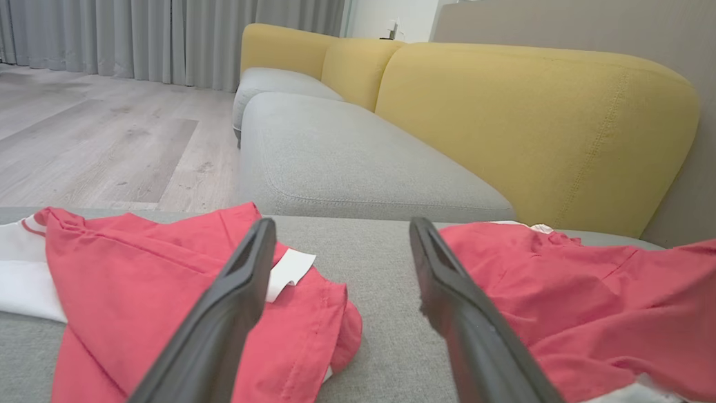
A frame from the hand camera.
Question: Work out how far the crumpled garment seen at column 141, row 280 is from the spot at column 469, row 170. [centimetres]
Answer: about 88.4 centimetres

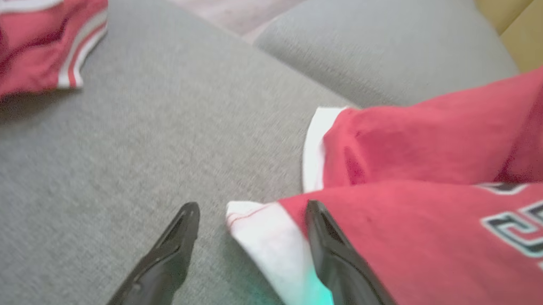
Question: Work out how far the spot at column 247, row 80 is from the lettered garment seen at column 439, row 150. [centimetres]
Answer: about 14.6 centimetres

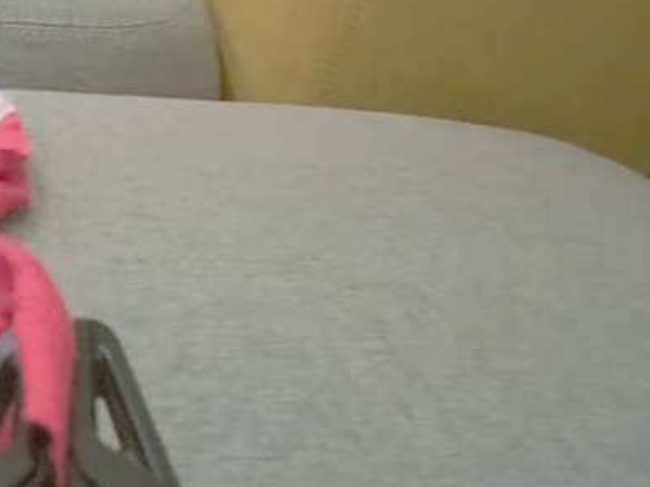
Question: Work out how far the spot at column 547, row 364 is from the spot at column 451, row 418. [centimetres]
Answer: about 5.0 centimetres

